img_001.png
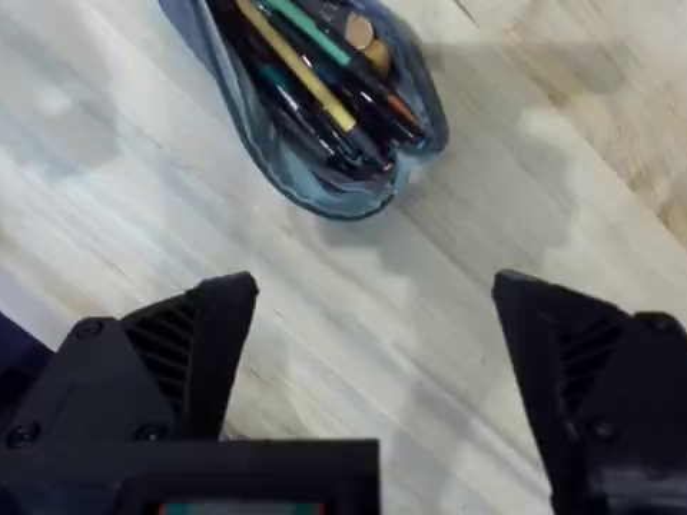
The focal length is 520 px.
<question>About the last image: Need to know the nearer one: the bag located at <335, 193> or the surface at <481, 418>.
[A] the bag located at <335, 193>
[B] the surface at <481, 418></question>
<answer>[A] the bag located at <335, 193></answer>
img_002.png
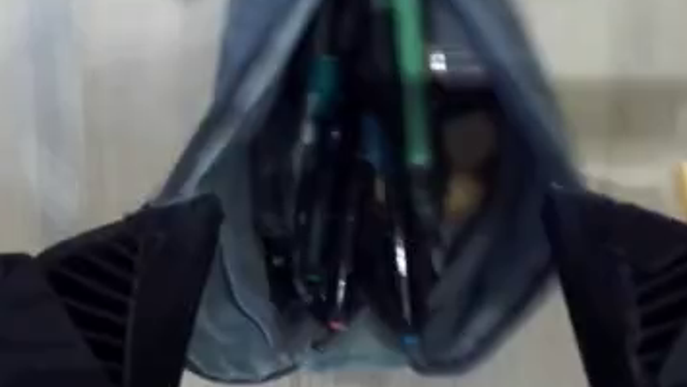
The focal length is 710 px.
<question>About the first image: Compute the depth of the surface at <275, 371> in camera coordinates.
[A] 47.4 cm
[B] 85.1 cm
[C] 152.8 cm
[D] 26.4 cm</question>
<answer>[A] 47.4 cm</answer>
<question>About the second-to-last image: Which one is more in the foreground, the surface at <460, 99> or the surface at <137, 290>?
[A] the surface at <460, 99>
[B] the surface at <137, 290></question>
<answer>[A] the surface at <460, 99></answer>
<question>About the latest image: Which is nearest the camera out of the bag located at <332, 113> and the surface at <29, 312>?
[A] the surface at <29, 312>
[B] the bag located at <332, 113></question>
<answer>[A] the surface at <29, 312></answer>
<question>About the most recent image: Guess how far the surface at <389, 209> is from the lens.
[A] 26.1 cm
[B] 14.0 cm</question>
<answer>[A] 26.1 cm</answer>
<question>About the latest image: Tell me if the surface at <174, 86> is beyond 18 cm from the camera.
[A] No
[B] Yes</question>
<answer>[B] Yes</answer>
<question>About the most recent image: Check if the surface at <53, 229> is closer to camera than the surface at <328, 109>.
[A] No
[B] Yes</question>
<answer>[A] No</answer>
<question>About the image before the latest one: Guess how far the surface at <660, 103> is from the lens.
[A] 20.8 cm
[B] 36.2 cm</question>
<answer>[B] 36.2 cm</answer>
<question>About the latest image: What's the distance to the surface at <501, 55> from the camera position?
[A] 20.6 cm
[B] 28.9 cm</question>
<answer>[A] 20.6 cm</answer>
